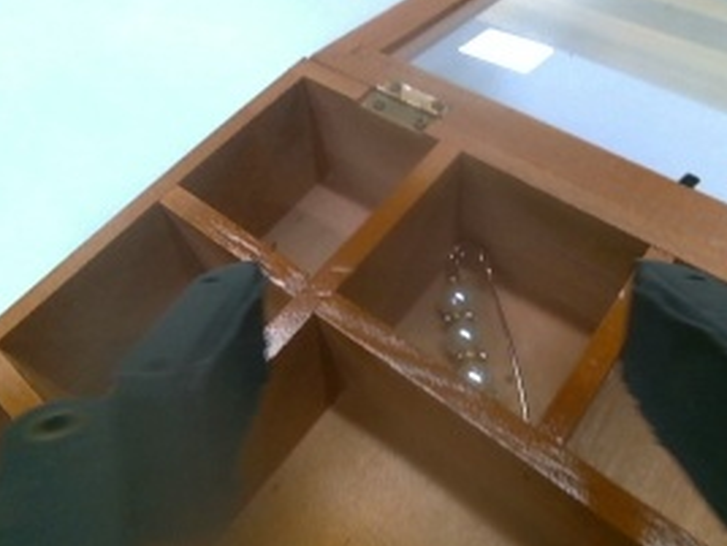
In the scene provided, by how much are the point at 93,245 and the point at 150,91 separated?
142mm

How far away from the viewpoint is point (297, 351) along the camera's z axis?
0.149 m

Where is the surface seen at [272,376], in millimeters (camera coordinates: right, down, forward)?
(-22, 25, 146)

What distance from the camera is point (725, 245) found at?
141 mm

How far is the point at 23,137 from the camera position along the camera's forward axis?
27.9 cm

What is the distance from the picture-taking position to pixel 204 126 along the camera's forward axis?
0.265 metres

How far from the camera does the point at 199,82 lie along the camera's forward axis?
0.282 m

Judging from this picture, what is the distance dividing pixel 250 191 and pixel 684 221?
0.134 meters

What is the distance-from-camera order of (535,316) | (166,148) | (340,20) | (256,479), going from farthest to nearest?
1. (340,20)
2. (166,148)
3. (535,316)
4. (256,479)

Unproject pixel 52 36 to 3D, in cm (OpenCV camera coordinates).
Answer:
(-16.6, -12.7, 32.0)

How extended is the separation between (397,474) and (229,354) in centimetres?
10.7

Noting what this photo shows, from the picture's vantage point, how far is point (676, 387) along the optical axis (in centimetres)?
8.1

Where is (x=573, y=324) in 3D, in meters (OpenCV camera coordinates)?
(0.067, 0.016, 0.184)

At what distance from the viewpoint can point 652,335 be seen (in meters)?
0.086

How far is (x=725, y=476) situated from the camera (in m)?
0.073

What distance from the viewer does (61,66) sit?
11.98 inches

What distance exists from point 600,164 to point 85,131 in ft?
0.744

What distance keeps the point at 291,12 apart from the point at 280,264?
7.76 inches

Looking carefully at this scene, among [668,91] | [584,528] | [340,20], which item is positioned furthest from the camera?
[340,20]

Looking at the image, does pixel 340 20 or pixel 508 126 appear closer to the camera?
pixel 508 126

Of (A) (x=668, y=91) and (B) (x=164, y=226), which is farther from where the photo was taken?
(A) (x=668, y=91)

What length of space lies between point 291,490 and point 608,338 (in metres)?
0.099

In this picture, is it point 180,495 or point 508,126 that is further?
point 508,126
